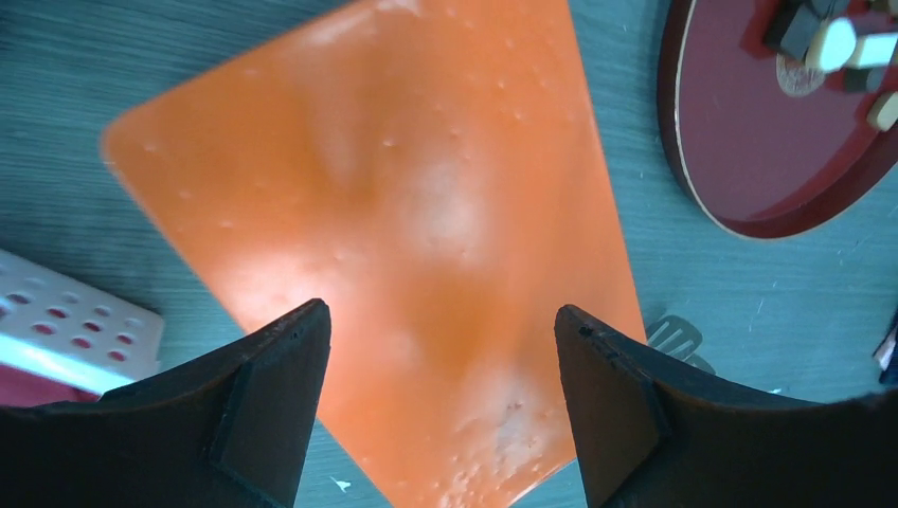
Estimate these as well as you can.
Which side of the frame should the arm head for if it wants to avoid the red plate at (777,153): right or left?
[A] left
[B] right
[A] left
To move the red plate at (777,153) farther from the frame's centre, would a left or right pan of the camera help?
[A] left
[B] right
[A] left
